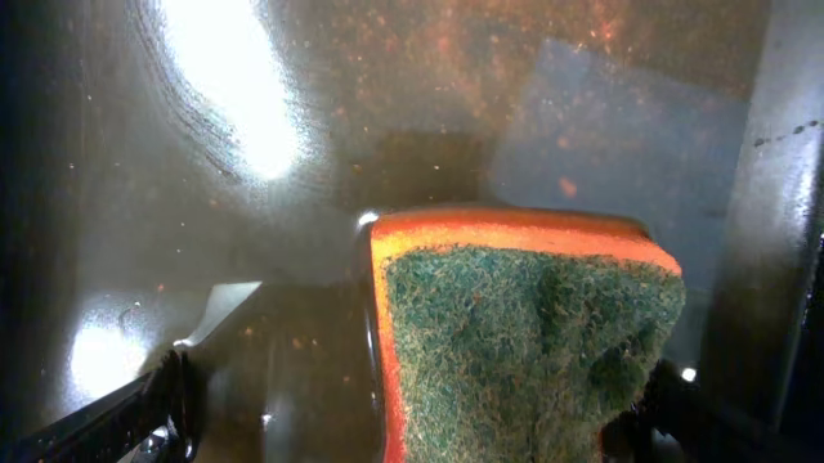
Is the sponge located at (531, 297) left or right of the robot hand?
Easy: right.
